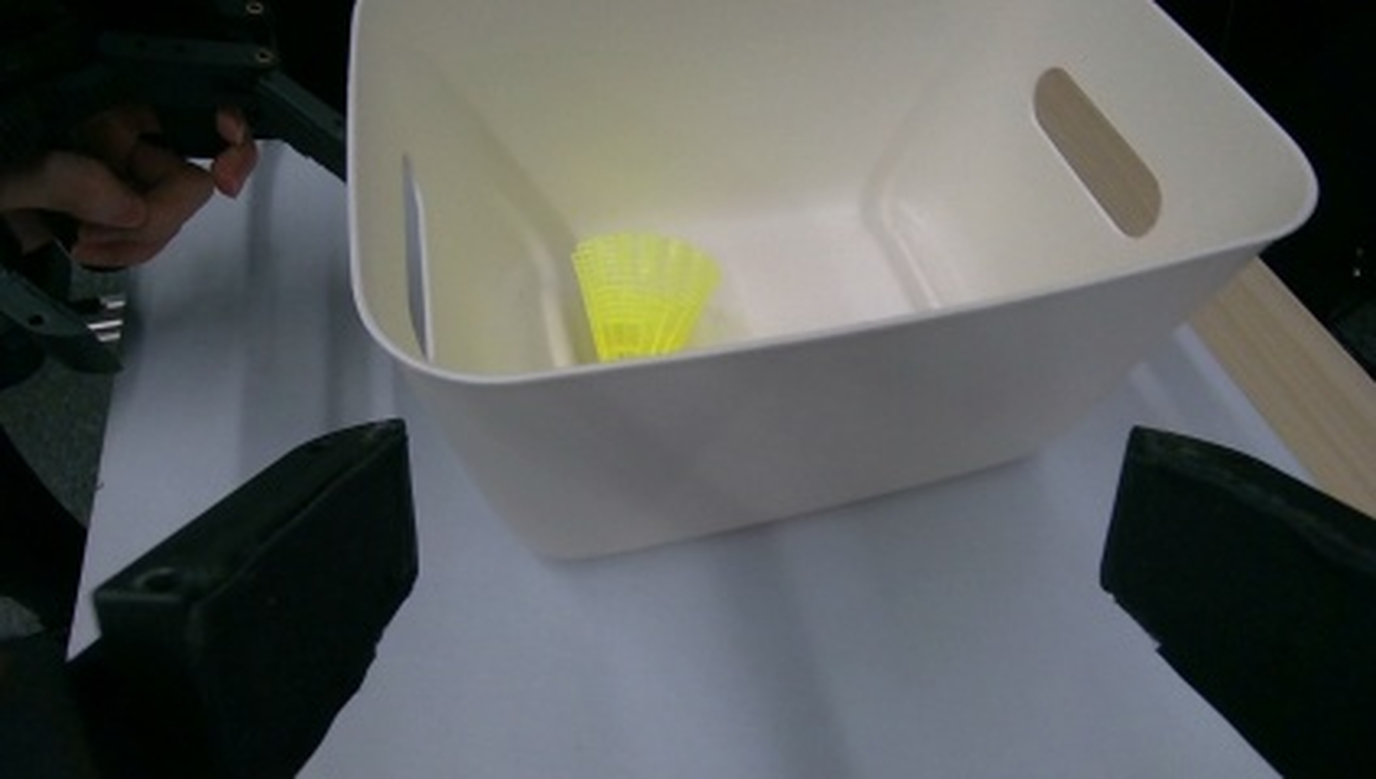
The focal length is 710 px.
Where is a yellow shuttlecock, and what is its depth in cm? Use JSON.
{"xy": [647, 277], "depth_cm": 29.8}
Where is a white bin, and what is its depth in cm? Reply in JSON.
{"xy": [978, 180], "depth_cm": 33.1}
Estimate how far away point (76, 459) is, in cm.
100.5
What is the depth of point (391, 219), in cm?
20.1
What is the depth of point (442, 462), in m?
0.301
